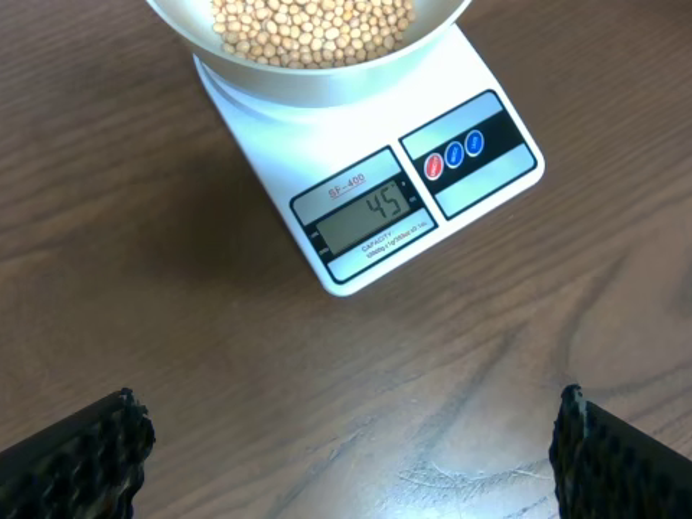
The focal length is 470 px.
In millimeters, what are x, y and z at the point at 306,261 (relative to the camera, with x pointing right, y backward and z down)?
(-23, -280, 1)

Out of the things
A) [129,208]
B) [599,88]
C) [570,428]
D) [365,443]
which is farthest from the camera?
[599,88]

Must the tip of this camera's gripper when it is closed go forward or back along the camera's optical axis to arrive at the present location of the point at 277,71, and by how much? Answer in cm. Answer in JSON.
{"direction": "forward", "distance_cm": 9.5}

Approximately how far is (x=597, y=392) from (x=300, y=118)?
0.763 ft

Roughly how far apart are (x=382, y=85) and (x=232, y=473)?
0.714ft

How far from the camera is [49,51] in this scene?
11.85 inches

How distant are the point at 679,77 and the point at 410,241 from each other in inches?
8.95

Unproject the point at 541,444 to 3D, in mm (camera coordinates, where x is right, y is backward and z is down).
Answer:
(112, -264, 106)

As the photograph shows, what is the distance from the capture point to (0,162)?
11.23 inches

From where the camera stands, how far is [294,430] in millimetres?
261

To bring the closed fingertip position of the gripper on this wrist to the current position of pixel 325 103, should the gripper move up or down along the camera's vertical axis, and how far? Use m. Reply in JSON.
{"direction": "up", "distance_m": 0.110}

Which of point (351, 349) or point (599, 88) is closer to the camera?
point (351, 349)

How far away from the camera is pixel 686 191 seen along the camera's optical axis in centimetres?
29.7

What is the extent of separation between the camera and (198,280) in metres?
0.28

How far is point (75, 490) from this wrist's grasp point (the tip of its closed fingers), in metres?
0.05

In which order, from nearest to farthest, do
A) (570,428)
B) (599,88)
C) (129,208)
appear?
(570,428), (129,208), (599,88)

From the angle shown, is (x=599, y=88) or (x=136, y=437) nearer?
(x=136, y=437)

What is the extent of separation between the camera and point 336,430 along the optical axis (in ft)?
0.86

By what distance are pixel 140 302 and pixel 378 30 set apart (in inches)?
8.01

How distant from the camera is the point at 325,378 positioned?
26.7cm

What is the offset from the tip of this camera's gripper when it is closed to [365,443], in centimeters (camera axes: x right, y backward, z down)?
(1.0, -16.6, 6.9)

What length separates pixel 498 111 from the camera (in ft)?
0.92

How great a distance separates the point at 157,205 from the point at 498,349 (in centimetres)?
22.0

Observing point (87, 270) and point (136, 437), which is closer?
point (136, 437)

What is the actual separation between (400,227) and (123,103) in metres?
0.19

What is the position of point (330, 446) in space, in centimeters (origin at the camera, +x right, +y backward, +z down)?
(-0.8, -26.0, 10.4)

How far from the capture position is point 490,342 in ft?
0.90
